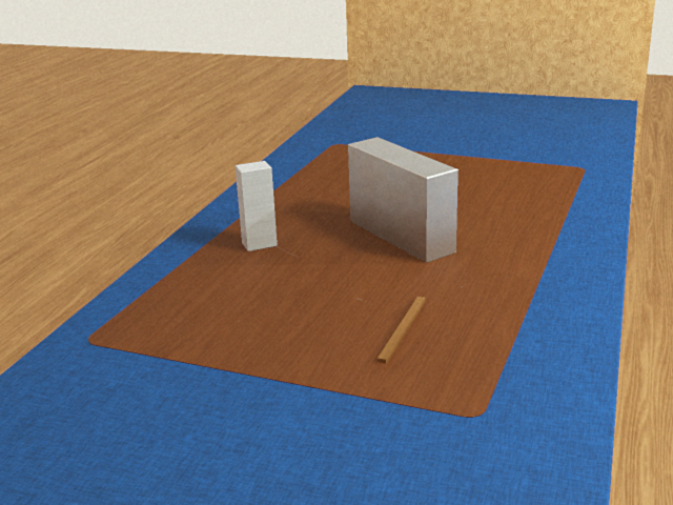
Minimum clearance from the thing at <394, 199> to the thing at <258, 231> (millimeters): 105
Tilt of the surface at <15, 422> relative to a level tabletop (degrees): 0
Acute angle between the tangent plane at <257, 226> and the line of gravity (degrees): 0
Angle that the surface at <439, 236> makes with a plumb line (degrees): 0
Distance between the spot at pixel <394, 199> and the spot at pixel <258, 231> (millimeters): 163
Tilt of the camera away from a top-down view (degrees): 65
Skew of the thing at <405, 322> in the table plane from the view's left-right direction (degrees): 68
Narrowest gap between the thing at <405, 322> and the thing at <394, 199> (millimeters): 88
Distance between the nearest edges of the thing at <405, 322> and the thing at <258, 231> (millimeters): 211
